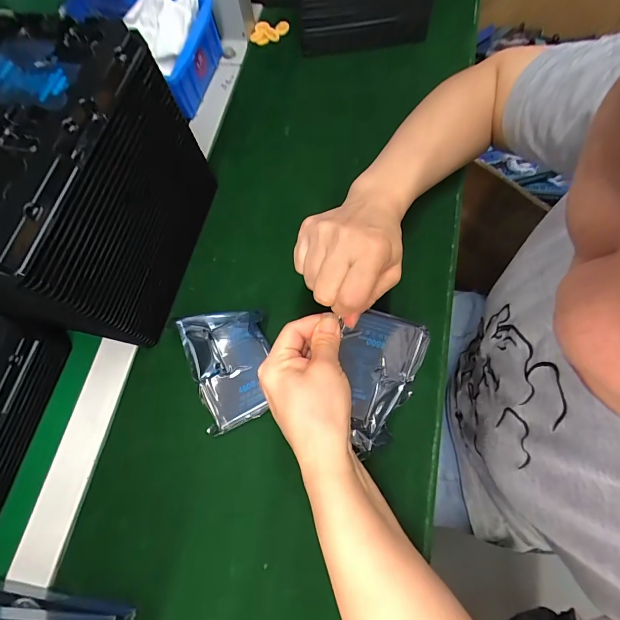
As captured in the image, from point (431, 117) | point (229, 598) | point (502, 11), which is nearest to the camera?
point (229, 598)

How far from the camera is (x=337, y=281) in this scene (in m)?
0.256

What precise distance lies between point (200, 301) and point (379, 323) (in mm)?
192

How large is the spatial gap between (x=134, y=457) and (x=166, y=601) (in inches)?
4.65

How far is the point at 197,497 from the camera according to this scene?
31.6cm

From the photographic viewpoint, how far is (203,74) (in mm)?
472

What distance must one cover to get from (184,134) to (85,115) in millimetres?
117

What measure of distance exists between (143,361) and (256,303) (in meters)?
0.126

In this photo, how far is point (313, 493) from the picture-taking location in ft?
0.776

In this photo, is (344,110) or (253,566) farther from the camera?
(344,110)

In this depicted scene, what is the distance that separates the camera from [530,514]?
25.3cm

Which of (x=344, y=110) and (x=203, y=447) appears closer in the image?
(x=203, y=447)

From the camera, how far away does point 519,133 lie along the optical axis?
310 millimetres

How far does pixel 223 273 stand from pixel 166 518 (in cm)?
23.6

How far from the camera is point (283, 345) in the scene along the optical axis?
27.1cm

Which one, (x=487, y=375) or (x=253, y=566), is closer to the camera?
(x=253, y=566)

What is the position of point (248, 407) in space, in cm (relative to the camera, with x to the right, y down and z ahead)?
(-5.7, 9.0, 32.9)

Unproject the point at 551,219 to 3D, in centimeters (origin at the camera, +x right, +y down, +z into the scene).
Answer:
(19.4, -7.3, 28.7)

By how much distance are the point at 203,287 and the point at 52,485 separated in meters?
0.235

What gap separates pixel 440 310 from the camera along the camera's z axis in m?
0.346

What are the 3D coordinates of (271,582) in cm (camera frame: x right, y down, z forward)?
(-3.1, 22.3, 29.3)

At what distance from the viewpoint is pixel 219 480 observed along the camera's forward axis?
12.55 inches

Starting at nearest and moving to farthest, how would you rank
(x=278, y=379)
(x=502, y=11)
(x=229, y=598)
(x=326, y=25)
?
1. (x=278, y=379)
2. (x=229, y=598)
3. (x=326, y=25)
4. (x=502, y=11)
